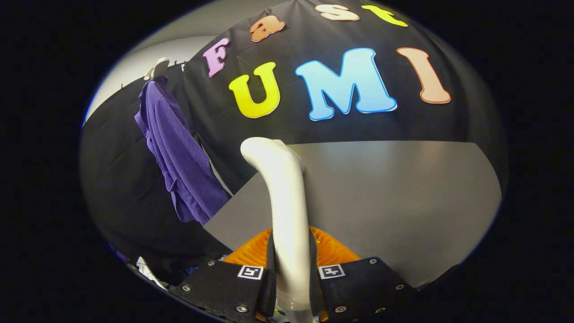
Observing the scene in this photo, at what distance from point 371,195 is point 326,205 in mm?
66

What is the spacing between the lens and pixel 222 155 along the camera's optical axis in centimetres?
95.9

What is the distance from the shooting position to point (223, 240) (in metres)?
0.18

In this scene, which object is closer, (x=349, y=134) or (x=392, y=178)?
(x=392, y=178)

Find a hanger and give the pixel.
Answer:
[154, 67]

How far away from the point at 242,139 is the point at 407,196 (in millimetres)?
824

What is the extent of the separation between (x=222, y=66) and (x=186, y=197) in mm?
869

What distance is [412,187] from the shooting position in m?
0.15

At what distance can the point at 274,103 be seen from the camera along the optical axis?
0.62 m

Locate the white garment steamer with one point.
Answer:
(283, 197)

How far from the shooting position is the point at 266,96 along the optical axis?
621mm

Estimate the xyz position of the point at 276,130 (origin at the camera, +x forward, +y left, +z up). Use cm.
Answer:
(68.4, 7.0, 20.4)

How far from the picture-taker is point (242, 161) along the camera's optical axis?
890mm

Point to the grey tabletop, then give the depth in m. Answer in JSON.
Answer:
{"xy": [394, 202], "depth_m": 0.148}

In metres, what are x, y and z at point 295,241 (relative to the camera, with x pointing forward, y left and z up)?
(0.104, -0.003, -0.068)

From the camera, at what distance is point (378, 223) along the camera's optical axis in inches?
5.27

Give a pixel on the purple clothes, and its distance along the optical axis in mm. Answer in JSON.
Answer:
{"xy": [179, 147], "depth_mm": 282}

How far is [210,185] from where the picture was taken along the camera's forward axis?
34.9 centimetres

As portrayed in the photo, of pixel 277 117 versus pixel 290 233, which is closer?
pixel 290 233

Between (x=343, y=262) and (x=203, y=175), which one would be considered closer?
(x=343, y=262)

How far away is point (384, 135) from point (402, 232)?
0.49 metres
